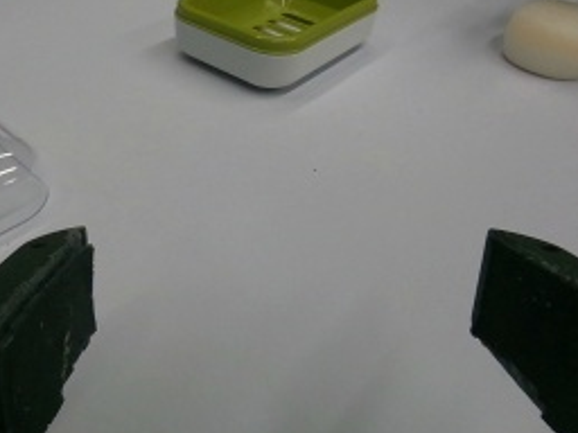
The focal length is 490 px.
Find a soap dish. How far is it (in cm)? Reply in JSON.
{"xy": [292, 5], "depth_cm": 37.6}
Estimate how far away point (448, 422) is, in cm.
16.5
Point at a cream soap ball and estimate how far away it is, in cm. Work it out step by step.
Position in the image: (558, 34)
Opposite edges: (546, 76), (570, 3)
Size in the image = √((570 − 546)² + (76 − 3)²) = 77 px
Physical size ≈ 5.1 cm
Distance from the camera = focal length × physical size ÷ size in the image = 490 × 5.1 ÷ 77 = 32.5 cm
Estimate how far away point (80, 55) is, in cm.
32.9
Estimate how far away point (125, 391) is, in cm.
16.7
